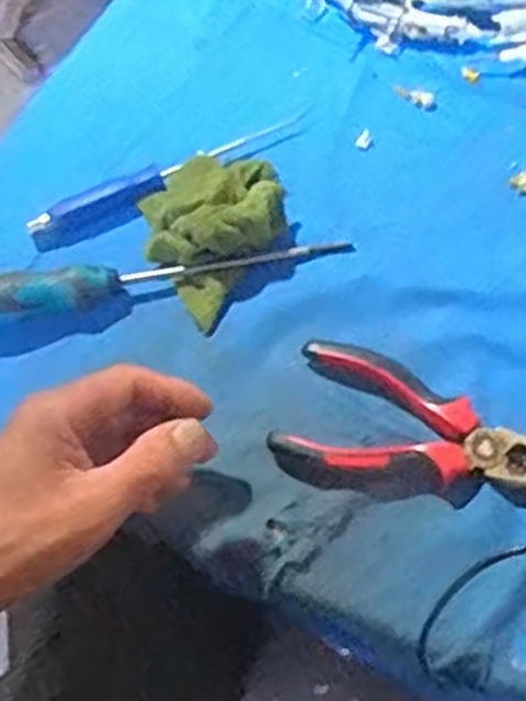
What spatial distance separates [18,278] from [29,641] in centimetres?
20.2

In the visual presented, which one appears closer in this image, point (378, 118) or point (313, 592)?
point (313, 592)

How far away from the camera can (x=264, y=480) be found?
483 millimetres

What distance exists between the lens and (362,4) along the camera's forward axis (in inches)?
24.30

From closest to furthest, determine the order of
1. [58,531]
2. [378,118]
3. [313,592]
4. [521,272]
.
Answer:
[58,531] < [313,592] < [521,272] < [378,118]

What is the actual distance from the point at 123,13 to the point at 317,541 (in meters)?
0.432

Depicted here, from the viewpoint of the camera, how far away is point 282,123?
59.0cm

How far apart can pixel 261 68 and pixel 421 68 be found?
0.384 feet

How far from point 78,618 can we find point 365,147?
13.35 inches

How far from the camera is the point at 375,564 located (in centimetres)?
46.1

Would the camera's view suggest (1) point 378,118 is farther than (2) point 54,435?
Yes

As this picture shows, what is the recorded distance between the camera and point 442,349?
1.633 ft

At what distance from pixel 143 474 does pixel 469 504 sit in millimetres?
172

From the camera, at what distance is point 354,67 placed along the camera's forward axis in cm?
61.0

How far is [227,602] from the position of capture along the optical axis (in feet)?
1.735

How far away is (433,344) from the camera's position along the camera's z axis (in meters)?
0.500

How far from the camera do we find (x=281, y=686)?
3.376ft

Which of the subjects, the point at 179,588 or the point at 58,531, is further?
the point at 179,588

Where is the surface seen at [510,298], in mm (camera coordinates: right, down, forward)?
(148, -31, 508)

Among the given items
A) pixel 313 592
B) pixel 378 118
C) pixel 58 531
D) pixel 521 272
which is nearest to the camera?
pixel 58 531

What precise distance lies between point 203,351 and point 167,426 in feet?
0.346

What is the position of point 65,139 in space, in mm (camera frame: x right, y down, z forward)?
(-138, -147, 601)

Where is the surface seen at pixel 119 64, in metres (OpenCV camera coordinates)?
(-0.106, -0.211, 0.626)
